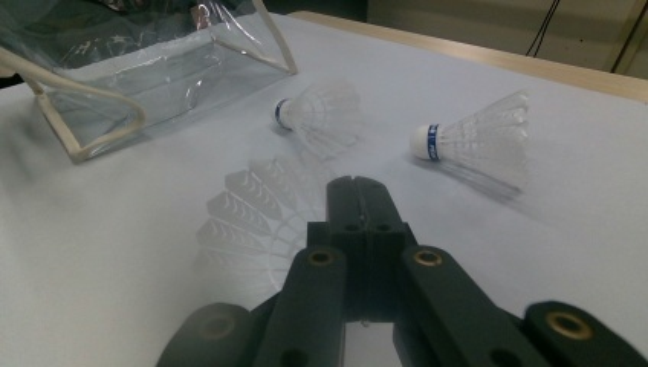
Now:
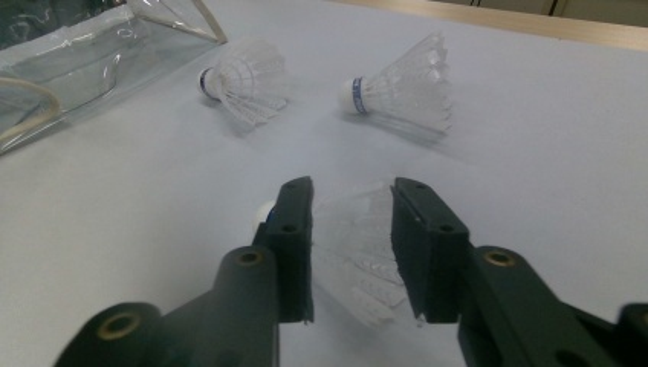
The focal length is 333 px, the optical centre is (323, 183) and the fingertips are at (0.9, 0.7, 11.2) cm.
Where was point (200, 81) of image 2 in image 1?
[276, 110]
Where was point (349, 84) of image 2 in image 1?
[424, 130]
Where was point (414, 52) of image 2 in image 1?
[498, 107]
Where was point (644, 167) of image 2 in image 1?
out of view
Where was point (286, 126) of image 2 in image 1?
[354, 162]
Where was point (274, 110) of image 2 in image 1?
[343, 146]
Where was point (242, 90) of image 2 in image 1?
[313, 123]
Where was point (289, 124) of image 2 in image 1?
[357, 161]
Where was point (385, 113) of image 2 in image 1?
[457, 162]
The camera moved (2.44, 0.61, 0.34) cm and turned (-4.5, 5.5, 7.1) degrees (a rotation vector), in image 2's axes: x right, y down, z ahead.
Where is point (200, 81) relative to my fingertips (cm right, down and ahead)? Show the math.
Same point in image 1: (276, 110)
Lens distortion: small
Without the rotation = (276, 110) rotated by (4.5, -5.5, -7.1) degrees = (231, 89)
Shift in x = 231 - 200 = 31 px
Pixels from centre = 231 - 323 = -92 px
Depth = (focal length · move right - pixels from centre · move ahead) / shift = (333 · 2.44 - (-92) · 0.34) / 31 = (812.52 - (-31.28)) / 31 = 843.8 / 31 = 27.2 cm
Right of the camera = (x - centre x) · depth / focal length = (200 - 323) · 27.2 / 333 = -10.0 cm
Down from the camera = (y - centre y) · depth / focal length = (81 - 183) · 27.2 / 333 = -8.3 cm
From the fingertips = (right, down, depth) - fingertips = (-10.0, -8.3, 27.2) - (0.9, 0.7, 11.2) = (-10.9, -9.0, 16.0) cm
Between the fingers? no
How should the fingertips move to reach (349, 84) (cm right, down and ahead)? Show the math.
Same point in image 1: (424, 130)
Lens distortion: small
Without the rotation = (424, 130) rotated by (4.5, -5.5, -7.1) degrees = (383, 94)
Shift in x = 383 - 349 = 34 px
Pixels from centre = 383 - 323 = 60 px
Depth = (focal length · move right - pixels from centre · move ahead) / shift = (333 · 2.44 - 60 · 0.34) / 34 = (812.52 - 20.4) / 34 = 792.12 / 34 = 23.3 cm
Right of the camera = (x - centre x) · depth / focal length = (349 - 323) · 23.3 / 333 = 1.8 cm
Down from the camera = (y - centre y) · depth / focal length = (84 - 183) · 23.3 / 333 = -6.9 cm
From the fingertips = (right, down, depth) - fingertips = (1.8, -6.9, 23.3) - (0.9, 0.7, 11.2) = (0.9, -7.6, 12.1) cm
Between the fingers? no
